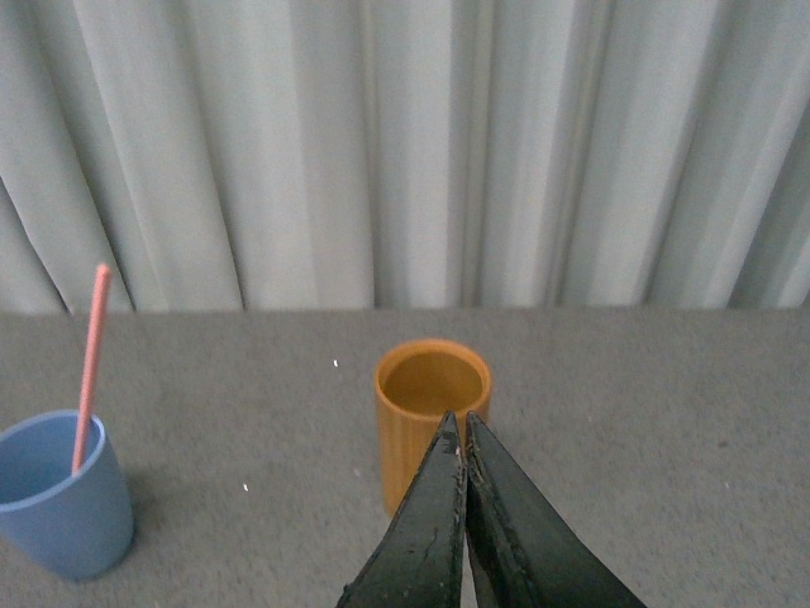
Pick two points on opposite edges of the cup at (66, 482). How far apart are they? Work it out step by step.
True span: about 11.1 cm
Edge pixels: (66, 411), (66, 576)
Apparent span = 576 - 411 = 165 px
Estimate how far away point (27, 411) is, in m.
0.496
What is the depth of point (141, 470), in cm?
43.3
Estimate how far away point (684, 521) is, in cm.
38.9
